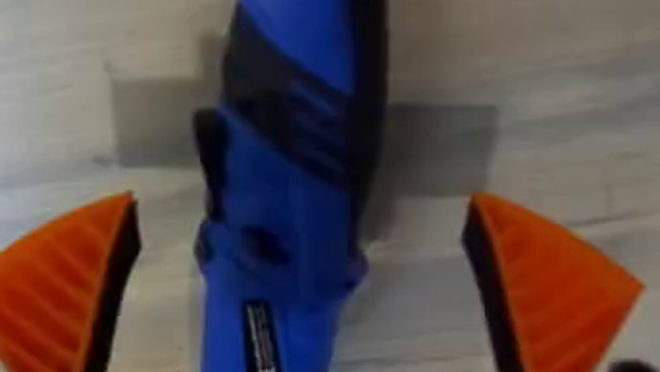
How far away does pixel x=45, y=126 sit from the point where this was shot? It's 0.236 m away.
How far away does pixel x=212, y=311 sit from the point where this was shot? It's 0.238 m away.
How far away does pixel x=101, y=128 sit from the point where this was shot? It's 0.236 m away.
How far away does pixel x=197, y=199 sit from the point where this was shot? It's 0.252 m away.
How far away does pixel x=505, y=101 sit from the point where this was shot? It's 0.230 m away.
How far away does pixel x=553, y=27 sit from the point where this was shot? It's 0.218 m away.
